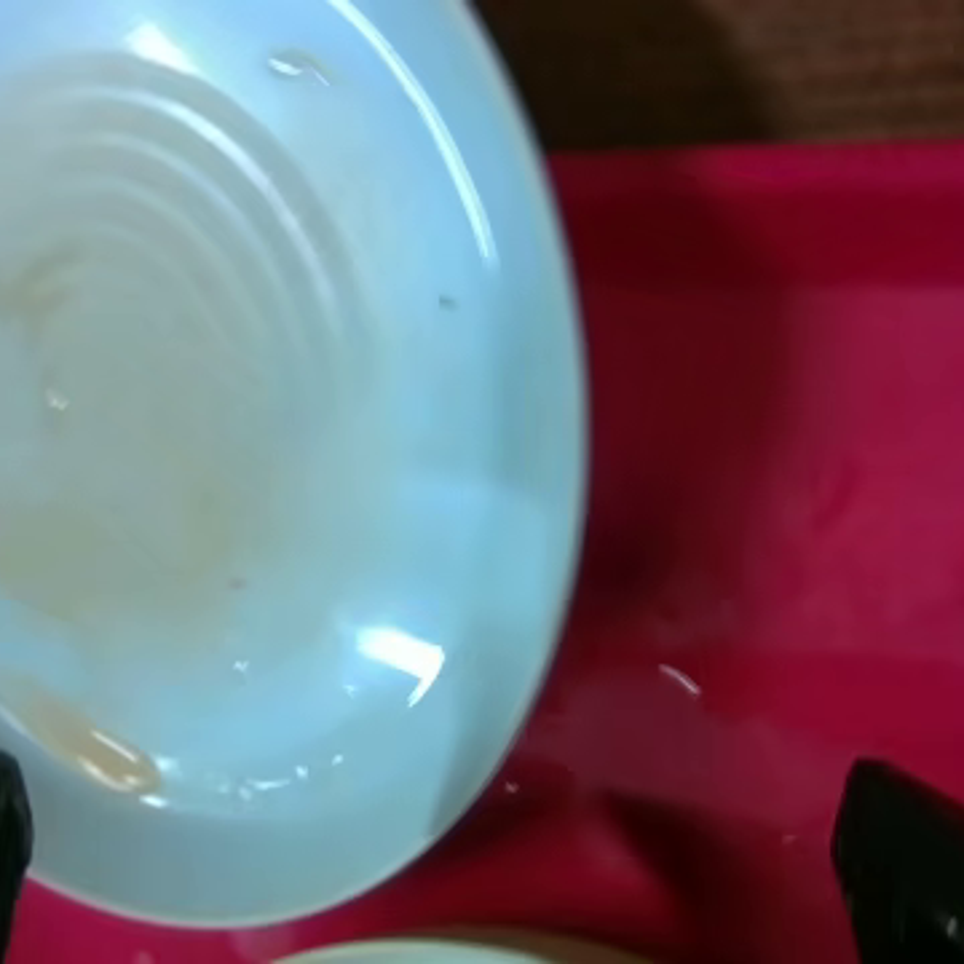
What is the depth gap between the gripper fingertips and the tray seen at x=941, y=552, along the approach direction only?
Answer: approx. 3.1 centimeters
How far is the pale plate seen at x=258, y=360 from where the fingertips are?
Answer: approx. 8.0 centimeters
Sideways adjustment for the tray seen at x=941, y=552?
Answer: right 6.9 centimeters
